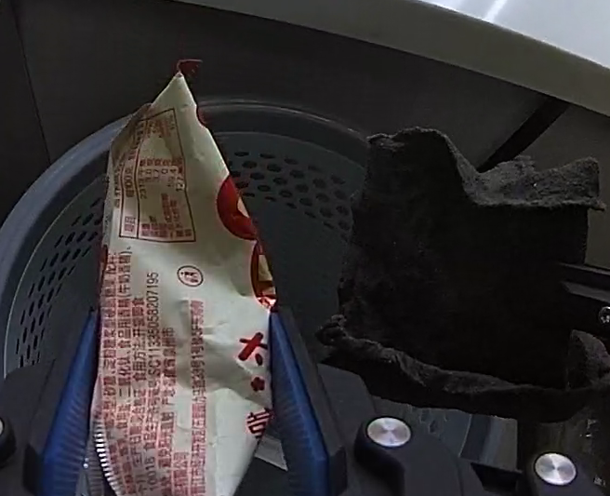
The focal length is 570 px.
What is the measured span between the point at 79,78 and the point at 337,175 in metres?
0.192

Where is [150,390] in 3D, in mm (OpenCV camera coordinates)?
(-28, 28, 104)

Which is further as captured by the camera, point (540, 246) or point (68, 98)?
point (68, 98)

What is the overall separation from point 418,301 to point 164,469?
11.5 centimetres

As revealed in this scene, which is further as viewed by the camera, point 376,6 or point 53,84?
point 53,84

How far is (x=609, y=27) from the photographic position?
0.991 ft

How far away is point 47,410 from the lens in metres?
0.081

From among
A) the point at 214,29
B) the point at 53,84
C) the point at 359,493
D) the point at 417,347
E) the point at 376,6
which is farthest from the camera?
the point at 53,84

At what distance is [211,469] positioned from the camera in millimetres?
99

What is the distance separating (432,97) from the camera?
360 mm

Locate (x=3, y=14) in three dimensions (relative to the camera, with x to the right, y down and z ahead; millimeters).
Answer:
(-169, -133, 271)

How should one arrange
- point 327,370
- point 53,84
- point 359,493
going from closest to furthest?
point 359,493 < point 327,370 < point 53,84

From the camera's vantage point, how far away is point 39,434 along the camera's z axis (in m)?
0.076

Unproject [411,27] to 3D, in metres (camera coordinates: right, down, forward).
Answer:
(0.058, -0.110, 0.274)

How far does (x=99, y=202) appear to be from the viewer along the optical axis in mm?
286

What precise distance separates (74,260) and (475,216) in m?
0.230

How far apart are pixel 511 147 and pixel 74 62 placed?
1.039ft

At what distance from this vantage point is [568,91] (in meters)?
0.307

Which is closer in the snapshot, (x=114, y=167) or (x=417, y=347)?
(x=114, y=167)

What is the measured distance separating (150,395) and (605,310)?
0.400 feet

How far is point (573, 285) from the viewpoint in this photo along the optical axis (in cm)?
15.9

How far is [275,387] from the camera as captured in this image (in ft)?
0.357

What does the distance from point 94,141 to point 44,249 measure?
5.9cm
